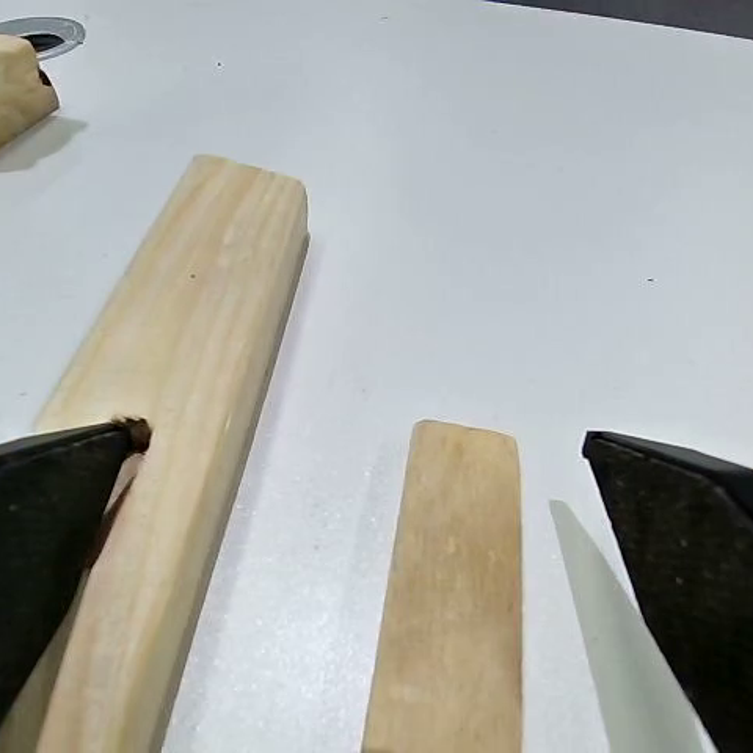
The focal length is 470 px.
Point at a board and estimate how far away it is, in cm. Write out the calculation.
Location: (447, 678)
Opposite edges: (388, 587), (520, 587)
Size in the image = 520 - 388 = 132 px
Physical size ≈ 2.5 cm
Distance = focal length * physical size / size in the image = 470 * 2.5 / 132 = 8.9 cm
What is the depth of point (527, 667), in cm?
8.9
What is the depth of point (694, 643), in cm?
6.8
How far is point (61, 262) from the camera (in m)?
0.145
